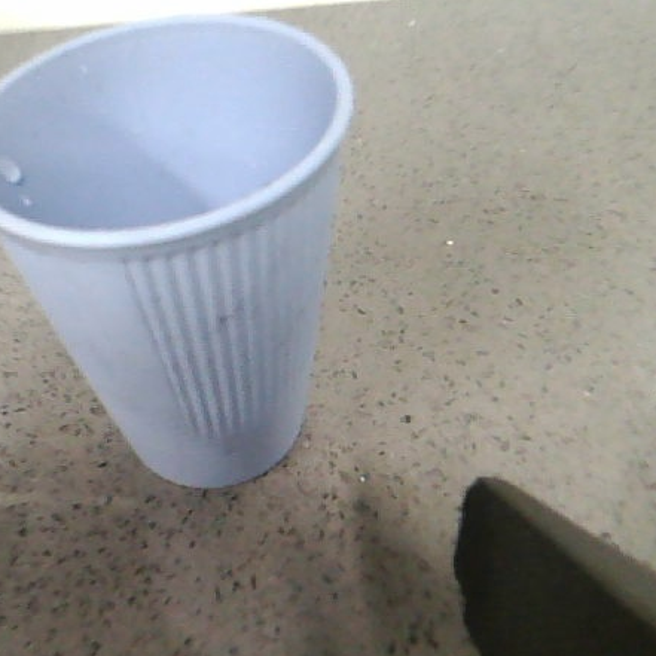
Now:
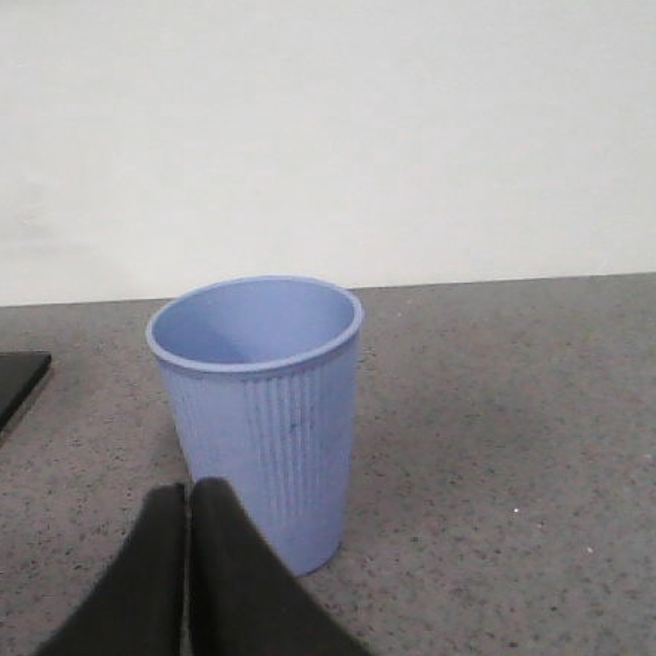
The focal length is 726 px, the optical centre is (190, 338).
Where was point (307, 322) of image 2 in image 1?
[254, 102]
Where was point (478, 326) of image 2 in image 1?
[506, 62]
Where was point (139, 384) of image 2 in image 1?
hidden
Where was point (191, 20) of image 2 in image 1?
out of view
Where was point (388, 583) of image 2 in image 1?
[369, 494]
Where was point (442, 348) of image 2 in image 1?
[454, 100]
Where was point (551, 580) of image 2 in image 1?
[602, 486]
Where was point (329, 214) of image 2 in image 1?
out of view
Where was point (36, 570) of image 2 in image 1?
out of view
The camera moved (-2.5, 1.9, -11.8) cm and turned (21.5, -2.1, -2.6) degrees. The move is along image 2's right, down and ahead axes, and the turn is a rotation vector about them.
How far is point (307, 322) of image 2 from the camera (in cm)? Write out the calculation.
Match in image 1: (254, 102)
Lens distortion: small
With the camera's turn undone = (254, 102) rotated by (-21.5, 2.1, 2.6) degrees = (282, 385)
Shift in y = 385 - 322 = 63 px
Pixels from centre = 385 - 338 = 47 px
Depth = (focal length × move down - pixels from centre × move ahead) / shift = (726 × 1.9 - 47 × (-11.8)) / 63 = (1379.4 - (-554.6)) / 63 = 1934 / 63 = 30.7 cm
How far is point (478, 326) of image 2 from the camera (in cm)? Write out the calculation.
Match in image 1: (506, 62)
Lens distortion: small
With the camera's turn undone = (506, 62) rotated by (-21.5, 2.1, 2.6) degrees = (523, 359)
Shift in x = 523 - 478 = 45 px
Pixels from centre = 523 - 190 = 333 px
Depth = (focal length × move right - pixels from centre × move ahead) / shift = (726 × (-2.5) - 333 × (-11.8)) / 45 = (-1815 - (-3929.4)) / 45 = 2114.4 / 45 = 47.0 cm
